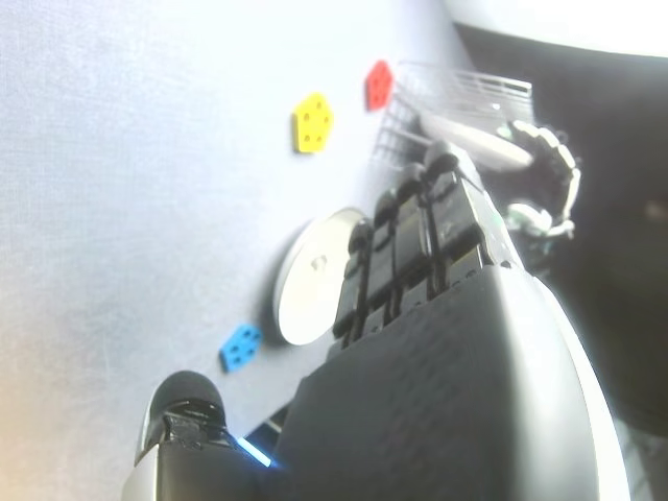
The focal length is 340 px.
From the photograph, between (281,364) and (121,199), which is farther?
(281,364)

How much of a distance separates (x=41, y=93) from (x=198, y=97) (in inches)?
3.70

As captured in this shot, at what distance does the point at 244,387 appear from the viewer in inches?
15.87

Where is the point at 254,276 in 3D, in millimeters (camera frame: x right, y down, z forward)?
(-105, 9, 349)

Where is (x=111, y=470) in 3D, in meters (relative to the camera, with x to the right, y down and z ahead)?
(-0.201, 0.166, 0.276)

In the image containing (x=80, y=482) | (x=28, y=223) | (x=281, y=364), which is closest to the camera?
(x=28, y=223)

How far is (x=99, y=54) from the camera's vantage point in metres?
0.190

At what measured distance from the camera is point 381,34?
0.413m

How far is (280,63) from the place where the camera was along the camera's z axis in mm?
300

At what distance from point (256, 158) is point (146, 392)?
0.219m

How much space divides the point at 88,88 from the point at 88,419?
0.732ft

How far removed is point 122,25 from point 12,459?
0.907ft

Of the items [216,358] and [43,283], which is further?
[216,358]

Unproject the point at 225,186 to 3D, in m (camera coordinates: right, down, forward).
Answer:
(-0.110, -0.068, 0.288)

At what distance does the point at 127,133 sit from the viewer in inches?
8.46

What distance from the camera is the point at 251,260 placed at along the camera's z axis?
338mm

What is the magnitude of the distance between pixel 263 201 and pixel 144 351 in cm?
16.2

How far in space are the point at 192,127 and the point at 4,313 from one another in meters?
0.162

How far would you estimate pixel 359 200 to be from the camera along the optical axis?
0.483 m

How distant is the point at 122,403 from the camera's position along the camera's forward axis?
26.6 cm

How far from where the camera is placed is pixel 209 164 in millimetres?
270

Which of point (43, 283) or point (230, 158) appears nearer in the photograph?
point (43, 283)

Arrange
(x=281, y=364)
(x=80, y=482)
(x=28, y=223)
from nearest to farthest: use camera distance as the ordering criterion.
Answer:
(x=28, y=223)
(x=80, y=482)
(x=281, y=364)
